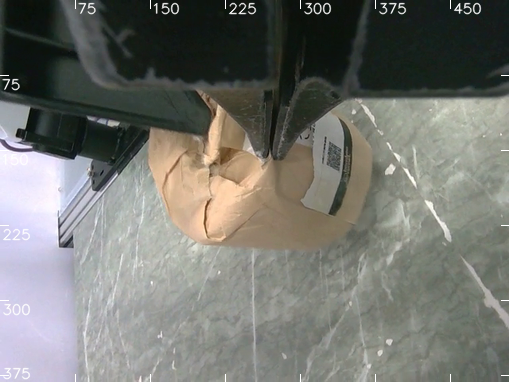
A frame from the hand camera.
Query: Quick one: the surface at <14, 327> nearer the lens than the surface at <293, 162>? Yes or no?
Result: No
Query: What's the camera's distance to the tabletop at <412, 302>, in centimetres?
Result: The tabletop at <412, 302> sits 20.8 cm from the camera.
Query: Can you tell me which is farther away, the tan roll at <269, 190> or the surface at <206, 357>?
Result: Of the tan roll at <269, 190> and the surface at <206, 357>, the more distant from the viewpoint is the surface at <206, 357>.
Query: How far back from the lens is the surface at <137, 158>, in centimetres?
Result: The surface at <137, 158> sits 50.4 cm from the camera.
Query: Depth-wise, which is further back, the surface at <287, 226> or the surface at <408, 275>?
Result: Of the surface at <287, 226> and the surface at <408, 275>, the one farther from the camera is the surface at <408, 275>.
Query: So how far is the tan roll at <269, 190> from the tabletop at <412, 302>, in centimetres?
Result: The tan roll at <269, 190> and the tabletop at <412, 302> are 14.4 cm apart.
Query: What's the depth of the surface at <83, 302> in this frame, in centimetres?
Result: Looking through the camera, the surface at <83, 302> is about 55.1 cm away.
